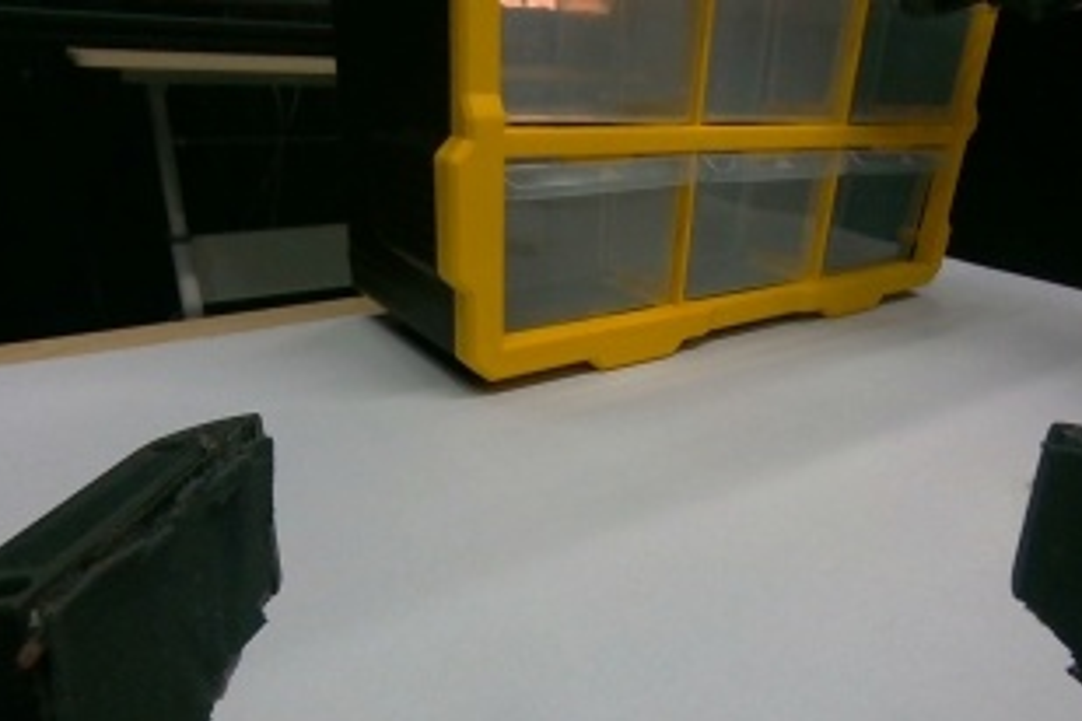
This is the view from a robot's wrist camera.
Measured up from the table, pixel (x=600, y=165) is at 0.103 m.
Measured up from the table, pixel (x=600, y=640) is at 0.000 m.
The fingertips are 0.095 m off the table.
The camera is 0.150 m above the table.
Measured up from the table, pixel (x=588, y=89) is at 0.135 m.
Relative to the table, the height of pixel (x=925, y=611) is 0.000 m.
